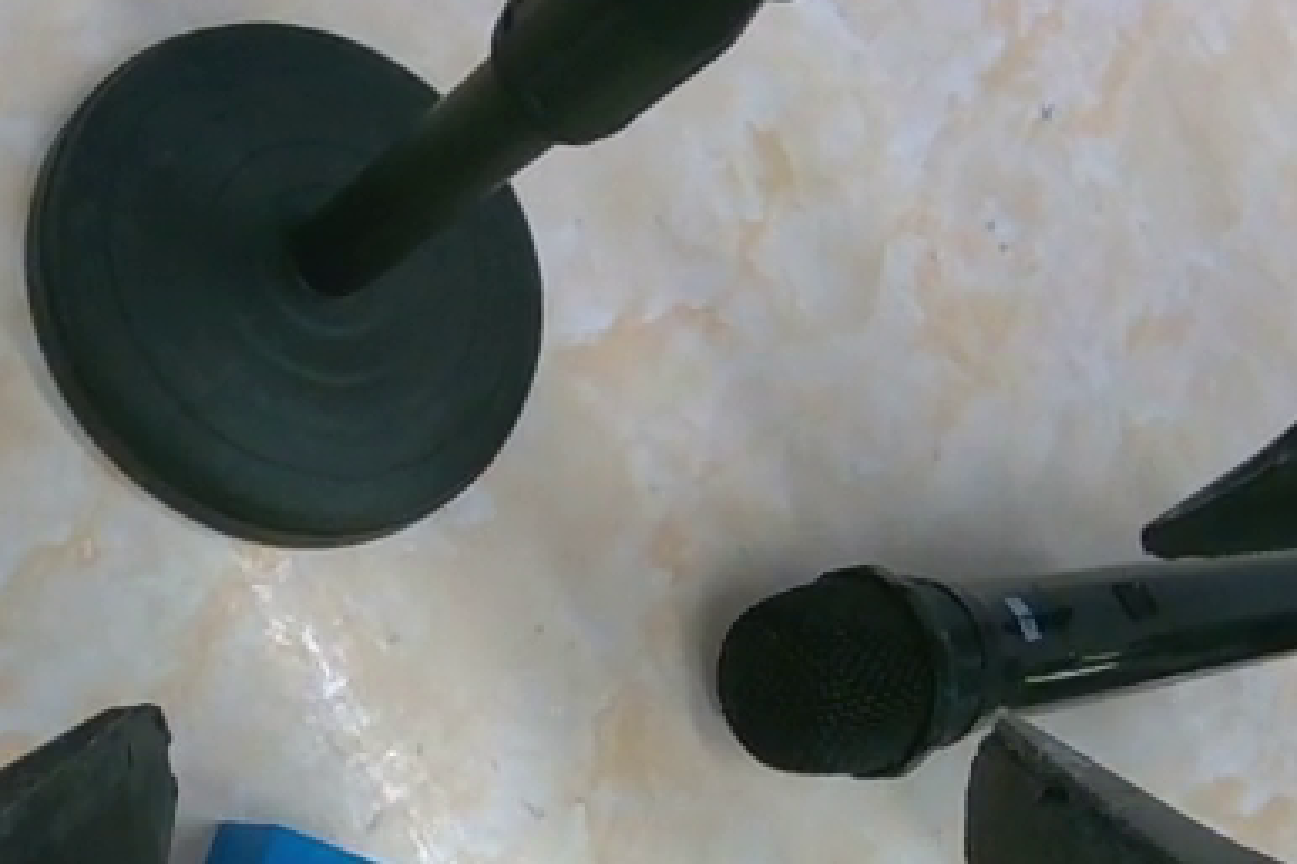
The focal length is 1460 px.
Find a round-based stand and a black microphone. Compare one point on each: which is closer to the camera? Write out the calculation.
Round-based stand: pixel (307, 415), depth ~ 28.9 cm
Black microphone: pixel (871, 660), depth ~ 32.1 cm
Depths: 28.9 < 32.1
Closer to the camera: round-based stand
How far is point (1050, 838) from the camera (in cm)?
12.2
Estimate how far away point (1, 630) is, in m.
0.270
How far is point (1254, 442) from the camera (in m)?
0.480
